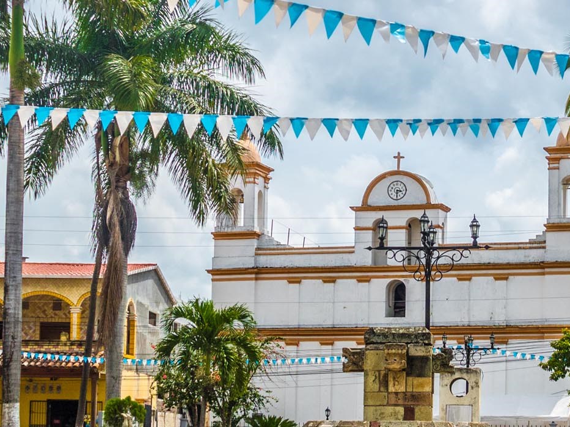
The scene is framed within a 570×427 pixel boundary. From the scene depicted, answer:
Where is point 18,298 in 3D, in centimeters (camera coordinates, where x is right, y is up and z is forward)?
(-446, -143, 2165)

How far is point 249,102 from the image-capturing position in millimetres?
28370

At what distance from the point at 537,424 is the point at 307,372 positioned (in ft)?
27.4

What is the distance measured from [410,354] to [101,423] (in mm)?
15562

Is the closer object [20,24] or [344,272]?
[20,24]

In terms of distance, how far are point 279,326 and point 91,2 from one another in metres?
20.2

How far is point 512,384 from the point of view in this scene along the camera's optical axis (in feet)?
125

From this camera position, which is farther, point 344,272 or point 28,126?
point 344,272

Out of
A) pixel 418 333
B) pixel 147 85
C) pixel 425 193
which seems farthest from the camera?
pixel 425 193

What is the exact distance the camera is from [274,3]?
31.1 feet

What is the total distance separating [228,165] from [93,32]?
13.4ft

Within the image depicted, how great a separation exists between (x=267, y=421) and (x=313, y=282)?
588 inches

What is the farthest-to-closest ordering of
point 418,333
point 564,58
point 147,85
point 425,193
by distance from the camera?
point 425,193
point 147,85
point 418,333
point 564,58

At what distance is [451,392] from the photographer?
2667cm

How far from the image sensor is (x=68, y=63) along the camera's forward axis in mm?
27567

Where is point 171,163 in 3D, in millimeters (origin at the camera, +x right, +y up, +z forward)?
(-2465, 1103, 28078)

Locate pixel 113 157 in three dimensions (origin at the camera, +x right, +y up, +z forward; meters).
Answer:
(-3.70, 1.23, 27.91)

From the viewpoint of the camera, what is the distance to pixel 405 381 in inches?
747

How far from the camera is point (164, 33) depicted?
2810 cm

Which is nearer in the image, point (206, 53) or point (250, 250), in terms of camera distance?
point (206, 53)

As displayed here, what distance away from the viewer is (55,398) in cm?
3684

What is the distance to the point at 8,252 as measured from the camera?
21.5 metres

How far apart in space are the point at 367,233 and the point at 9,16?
19473 millimetres
